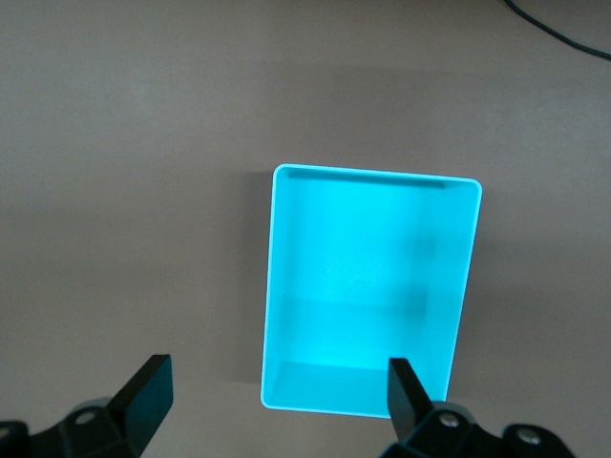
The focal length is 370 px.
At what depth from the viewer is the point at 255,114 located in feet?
1.664

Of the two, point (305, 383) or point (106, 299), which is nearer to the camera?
point (305, 383)

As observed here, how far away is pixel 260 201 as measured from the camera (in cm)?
53.1

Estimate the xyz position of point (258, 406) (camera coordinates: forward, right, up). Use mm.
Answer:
(596, -80, -286)

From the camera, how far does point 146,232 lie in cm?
54.5

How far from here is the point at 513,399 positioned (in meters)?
0.576

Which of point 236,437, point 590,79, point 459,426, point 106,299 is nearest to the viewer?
point 459,426

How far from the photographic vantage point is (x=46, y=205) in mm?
542

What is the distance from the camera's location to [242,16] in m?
0.483

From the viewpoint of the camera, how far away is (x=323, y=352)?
0.569 m

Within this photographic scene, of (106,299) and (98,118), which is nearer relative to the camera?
(98,118)

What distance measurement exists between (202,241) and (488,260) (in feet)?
1.373

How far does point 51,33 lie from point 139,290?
14.79 inches

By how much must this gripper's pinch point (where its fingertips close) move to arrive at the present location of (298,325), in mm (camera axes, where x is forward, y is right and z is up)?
(399, -4, -85)

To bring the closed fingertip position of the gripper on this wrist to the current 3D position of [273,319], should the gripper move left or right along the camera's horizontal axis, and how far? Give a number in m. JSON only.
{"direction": "left", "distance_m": 0.036}

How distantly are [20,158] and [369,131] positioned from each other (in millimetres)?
503

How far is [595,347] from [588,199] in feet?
0.751

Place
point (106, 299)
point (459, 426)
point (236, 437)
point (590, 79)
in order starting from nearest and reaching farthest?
point (459, 426) < point (590, 79) < point (106, 299) < point (236, 437)

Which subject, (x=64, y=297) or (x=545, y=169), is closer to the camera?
(x=545, y=169)

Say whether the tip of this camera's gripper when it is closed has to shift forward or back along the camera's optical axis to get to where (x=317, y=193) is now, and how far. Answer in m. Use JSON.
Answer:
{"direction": "forward", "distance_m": 0.360}

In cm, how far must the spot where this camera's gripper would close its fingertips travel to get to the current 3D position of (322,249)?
37.8

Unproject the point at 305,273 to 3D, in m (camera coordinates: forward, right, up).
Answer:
(0.547, -0.003, -0.063)

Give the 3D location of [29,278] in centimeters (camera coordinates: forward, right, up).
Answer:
(56.6, -43.1, -7.4)

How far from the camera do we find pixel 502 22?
474 mm

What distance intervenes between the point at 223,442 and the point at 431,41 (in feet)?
2.250

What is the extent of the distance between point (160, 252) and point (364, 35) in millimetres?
418

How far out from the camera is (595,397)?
0.571 meters
